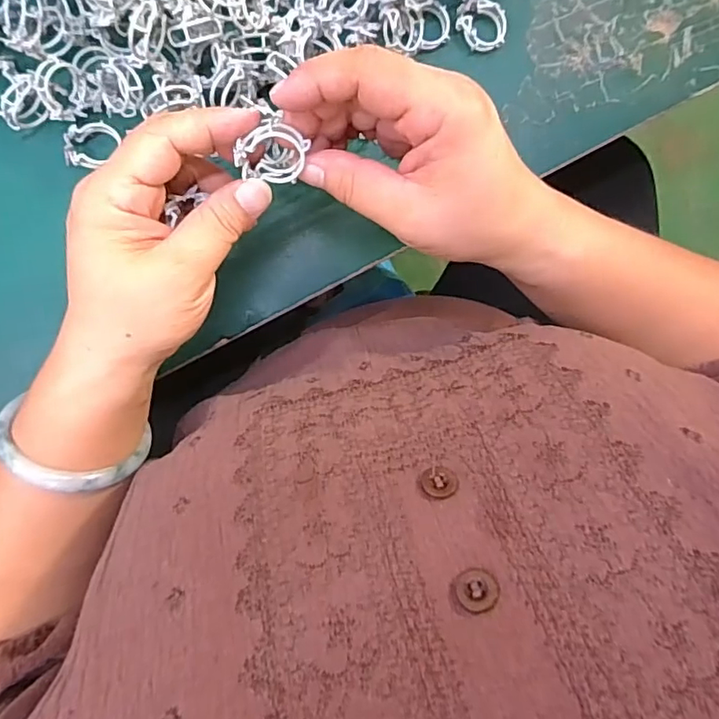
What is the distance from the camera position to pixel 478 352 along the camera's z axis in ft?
0.789

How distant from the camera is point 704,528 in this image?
17.3 centimetres

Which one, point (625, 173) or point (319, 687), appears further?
point (625, 173)

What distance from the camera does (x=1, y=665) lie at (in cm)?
23.2

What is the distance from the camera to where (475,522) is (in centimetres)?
18.5

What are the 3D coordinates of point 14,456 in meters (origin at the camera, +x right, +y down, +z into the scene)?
(-0.153, 0.042, 0.241)

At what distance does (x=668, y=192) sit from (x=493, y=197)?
3.497ft

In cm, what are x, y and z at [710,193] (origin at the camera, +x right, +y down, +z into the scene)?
(72.4, -34.6, 107.0)

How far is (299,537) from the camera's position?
187mm

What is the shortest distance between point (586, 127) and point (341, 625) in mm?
299

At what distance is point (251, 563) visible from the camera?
18.3 centimetres

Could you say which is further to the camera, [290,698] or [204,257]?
[204,257]

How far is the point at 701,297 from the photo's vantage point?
26.3 cm

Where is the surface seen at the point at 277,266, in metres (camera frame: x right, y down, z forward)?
(-0.049, -0.057, 0.315)

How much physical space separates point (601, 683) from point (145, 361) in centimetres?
19.5

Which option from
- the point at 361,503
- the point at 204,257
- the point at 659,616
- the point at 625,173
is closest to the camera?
the point at 659,616

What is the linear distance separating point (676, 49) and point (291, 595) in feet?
1.201

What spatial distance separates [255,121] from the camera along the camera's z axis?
0.211 metres

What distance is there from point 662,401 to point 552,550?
78mm

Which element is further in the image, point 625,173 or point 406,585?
point 625,173

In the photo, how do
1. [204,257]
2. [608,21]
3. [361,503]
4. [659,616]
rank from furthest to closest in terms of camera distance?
1. [608,21]
2. [204,257]
3. [361,503]
4. [659,616]

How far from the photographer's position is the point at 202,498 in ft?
0.671

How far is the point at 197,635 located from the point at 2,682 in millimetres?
120
